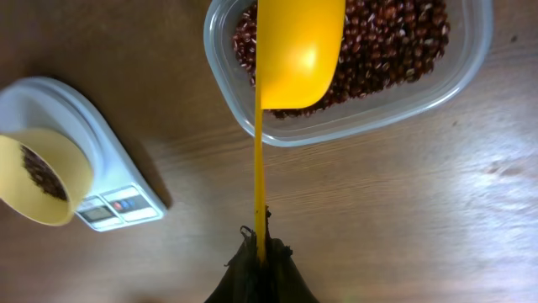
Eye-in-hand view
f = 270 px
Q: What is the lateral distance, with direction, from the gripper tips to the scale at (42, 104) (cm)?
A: That's 25.1 cm left.
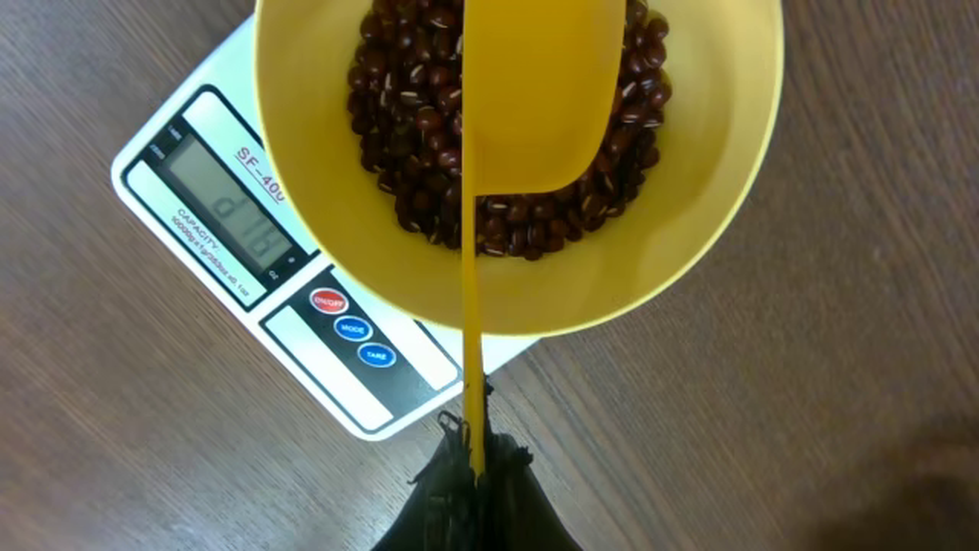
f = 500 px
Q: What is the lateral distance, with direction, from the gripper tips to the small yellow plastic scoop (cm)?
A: That's 1.5 cm right.
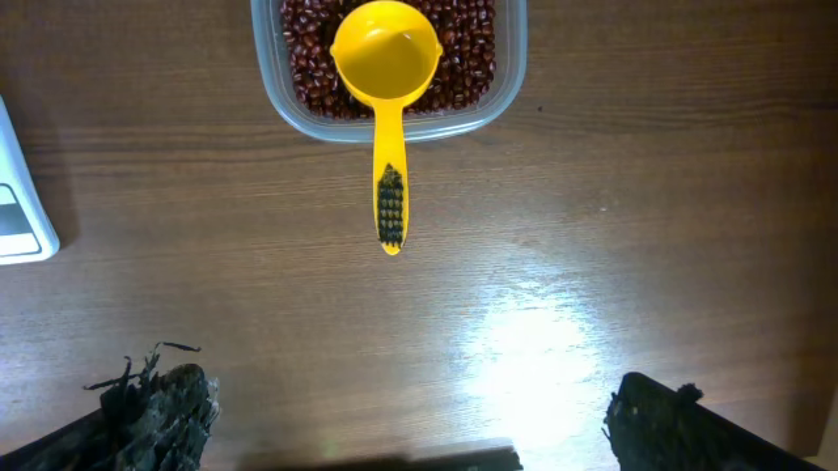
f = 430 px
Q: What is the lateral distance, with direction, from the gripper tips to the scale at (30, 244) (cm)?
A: That's 29.3 cm left.
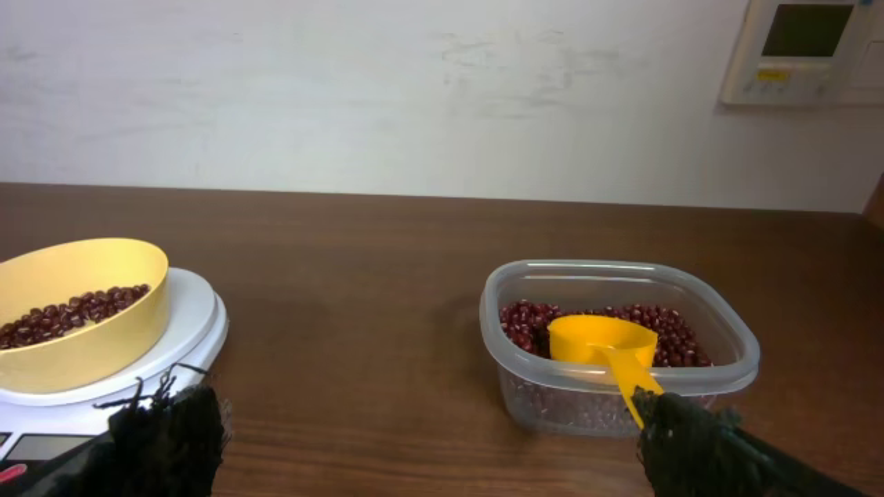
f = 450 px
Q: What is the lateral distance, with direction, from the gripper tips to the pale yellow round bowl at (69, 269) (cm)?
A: That's 26.7 cm left.
